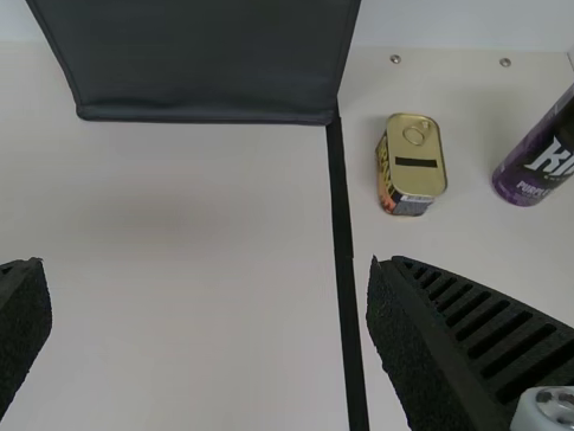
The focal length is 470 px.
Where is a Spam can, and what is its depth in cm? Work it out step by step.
Position in the image: (408, 152)
Edge pixels: (409, 114), (414, 216)
Span in the image = sqrt((414 - 409)^2 + (216 - 114)^2) = 102 px
Real span: about 11.0 cm
Depth = focal length * real span / span in the image = 470 * 11.0 / 102 = 50.7 cm
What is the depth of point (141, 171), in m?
0.514
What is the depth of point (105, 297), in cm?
45.3
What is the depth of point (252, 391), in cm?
41.8
